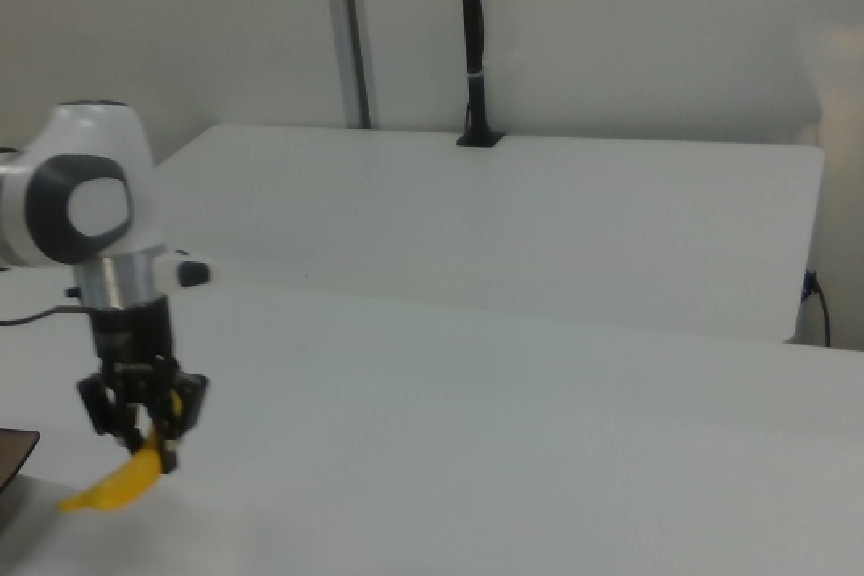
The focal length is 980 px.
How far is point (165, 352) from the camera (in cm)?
92.0
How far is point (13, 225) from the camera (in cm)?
76.9
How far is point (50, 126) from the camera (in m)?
0.821
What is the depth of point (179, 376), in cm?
92.5
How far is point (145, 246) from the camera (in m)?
0.888
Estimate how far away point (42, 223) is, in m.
0.765
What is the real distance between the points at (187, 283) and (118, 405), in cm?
14.2
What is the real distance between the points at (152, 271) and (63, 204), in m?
0.134
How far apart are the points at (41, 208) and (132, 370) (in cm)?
21.7
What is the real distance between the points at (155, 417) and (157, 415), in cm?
0.3
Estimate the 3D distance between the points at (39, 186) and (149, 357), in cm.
20.6
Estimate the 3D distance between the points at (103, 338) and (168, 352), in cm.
6.1
